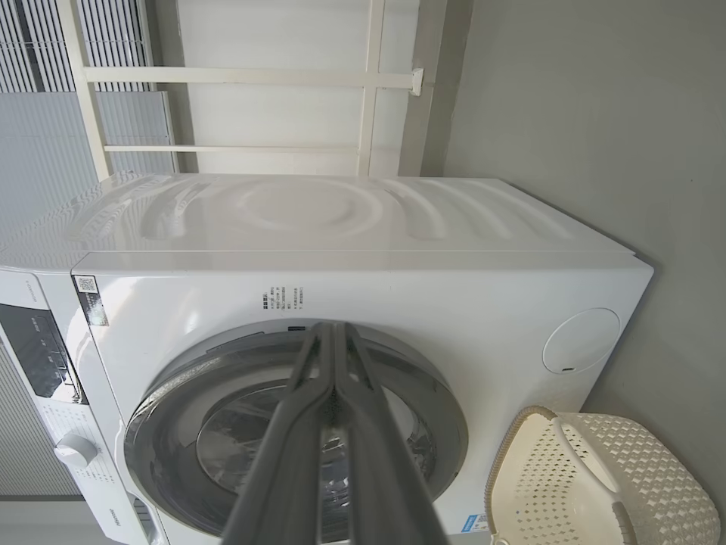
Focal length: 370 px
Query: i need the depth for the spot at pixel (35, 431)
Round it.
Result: 62 inches
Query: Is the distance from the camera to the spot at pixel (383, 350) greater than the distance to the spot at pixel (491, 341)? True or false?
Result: false
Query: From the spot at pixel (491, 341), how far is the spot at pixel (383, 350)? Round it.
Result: 6 inches
